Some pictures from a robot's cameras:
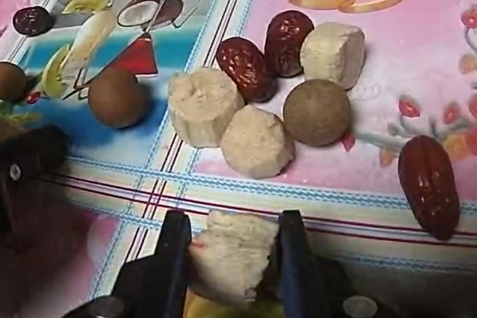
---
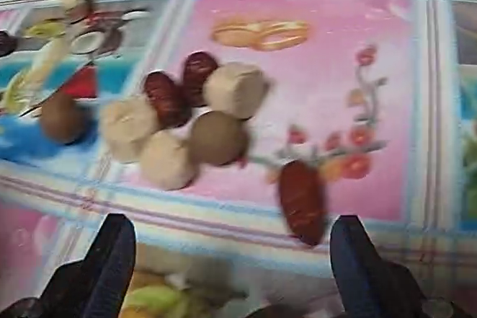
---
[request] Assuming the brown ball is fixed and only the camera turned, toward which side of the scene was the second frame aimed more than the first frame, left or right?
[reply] Right.
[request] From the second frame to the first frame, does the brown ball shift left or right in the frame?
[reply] Right.
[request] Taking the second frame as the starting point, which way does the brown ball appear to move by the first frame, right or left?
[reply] Right.
